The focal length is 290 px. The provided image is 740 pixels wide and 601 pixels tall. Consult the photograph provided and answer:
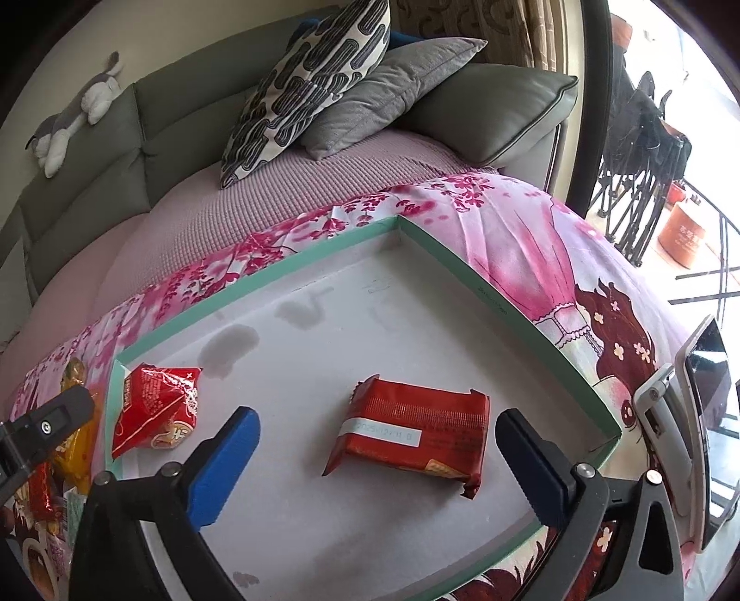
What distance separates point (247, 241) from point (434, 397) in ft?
0.886

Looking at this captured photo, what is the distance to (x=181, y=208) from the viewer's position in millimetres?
394

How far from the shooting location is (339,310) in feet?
0.672

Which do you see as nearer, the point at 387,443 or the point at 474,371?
the point at 387,443

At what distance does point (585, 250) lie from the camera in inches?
8.51

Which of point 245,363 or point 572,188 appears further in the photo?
point 572,188

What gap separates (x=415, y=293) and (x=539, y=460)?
151 millimetres

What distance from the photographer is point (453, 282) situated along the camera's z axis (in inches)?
7.67

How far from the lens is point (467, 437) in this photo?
4.51 inches

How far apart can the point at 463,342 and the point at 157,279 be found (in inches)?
14.93

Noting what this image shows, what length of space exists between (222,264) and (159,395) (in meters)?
0.186

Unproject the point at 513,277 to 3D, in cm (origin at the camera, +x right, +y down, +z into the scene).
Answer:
(10.8, -3.8, 20.3)

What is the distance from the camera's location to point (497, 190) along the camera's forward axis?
11.47 inches

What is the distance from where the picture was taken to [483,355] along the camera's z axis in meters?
0.165

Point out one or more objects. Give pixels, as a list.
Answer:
- window (685, 153)

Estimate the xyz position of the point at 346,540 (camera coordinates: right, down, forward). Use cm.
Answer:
(-1.4, 10.6, 11.1)

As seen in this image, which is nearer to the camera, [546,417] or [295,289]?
[546,417]

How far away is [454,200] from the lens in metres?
0.276
